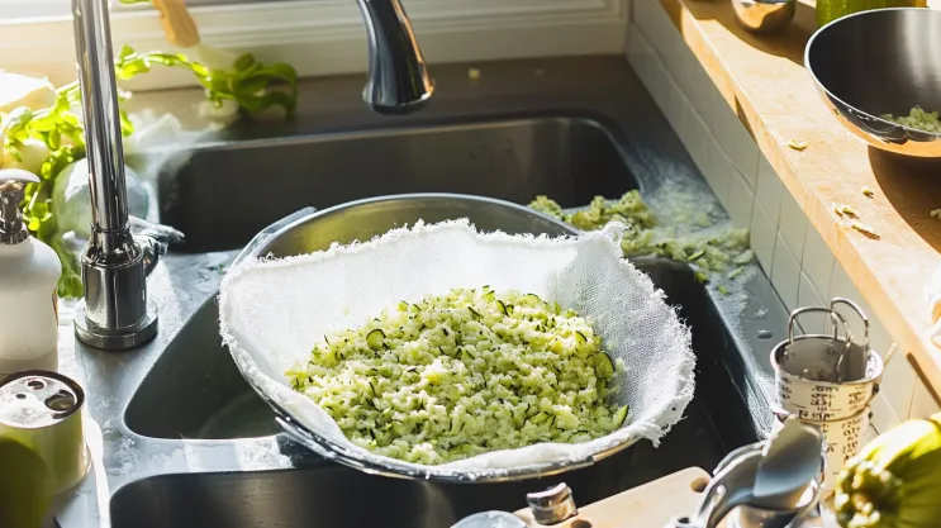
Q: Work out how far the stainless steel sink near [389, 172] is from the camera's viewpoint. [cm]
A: Approximately 176.7 centimeters.
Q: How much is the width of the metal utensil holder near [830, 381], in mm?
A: Probably around 64 millimeters.
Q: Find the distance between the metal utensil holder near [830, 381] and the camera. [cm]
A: About 120.3 centimeters from the camera.
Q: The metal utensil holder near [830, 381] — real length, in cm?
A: Roughly 11.2 centimeters at its longest.
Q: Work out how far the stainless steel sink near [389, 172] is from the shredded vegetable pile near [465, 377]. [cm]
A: roughly 46.1 centimeters
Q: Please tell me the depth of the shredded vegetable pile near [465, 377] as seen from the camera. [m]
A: It's about 1.340 meters away.
